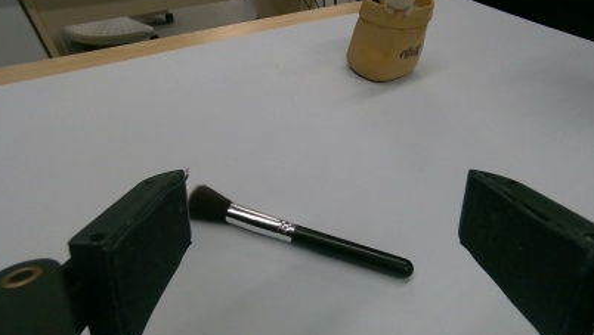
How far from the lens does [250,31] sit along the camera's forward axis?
0.481m

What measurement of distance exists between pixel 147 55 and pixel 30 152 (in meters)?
0.218

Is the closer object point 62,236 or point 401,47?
point 62,236

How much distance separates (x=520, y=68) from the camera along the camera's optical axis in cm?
40.1

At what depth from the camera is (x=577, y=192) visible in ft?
0.818

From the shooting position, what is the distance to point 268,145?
0.892ft

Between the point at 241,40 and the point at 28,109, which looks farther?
the point at 241,40

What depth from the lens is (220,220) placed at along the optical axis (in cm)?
21.1

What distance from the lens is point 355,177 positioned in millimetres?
249

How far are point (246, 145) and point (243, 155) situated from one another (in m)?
0.013

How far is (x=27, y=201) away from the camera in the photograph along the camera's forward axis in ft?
0.707

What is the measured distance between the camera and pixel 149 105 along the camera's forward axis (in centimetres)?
30.6

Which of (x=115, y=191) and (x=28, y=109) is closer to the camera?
(x=115, y=191)

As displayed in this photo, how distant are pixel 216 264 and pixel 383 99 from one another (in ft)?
0.777

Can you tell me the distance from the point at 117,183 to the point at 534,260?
0.245m

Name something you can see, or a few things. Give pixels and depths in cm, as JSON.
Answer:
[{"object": "tan pouch-shaped holder", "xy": [389, 40], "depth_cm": 32.5}, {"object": "black makeup brush", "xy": [296, 233], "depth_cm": 20.1}]

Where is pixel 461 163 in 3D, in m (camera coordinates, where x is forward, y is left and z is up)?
(0.268, -0.137, 0.004)

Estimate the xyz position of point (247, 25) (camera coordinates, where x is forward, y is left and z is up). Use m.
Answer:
(0.503, 0.079, 0.225)
